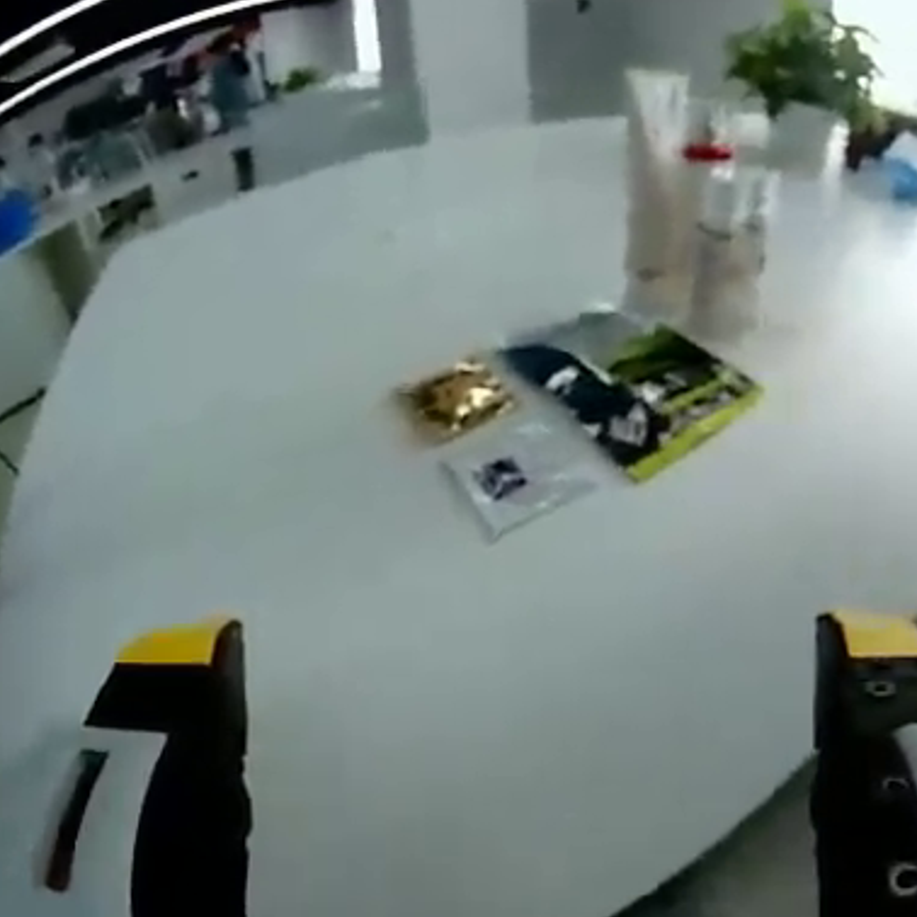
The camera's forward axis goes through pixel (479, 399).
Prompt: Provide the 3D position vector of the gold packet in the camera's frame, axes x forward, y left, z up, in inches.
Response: [12.9, 1.2, 0.2]

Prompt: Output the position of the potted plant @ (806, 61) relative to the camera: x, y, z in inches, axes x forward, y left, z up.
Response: [27.9, -22.0, 26.0]

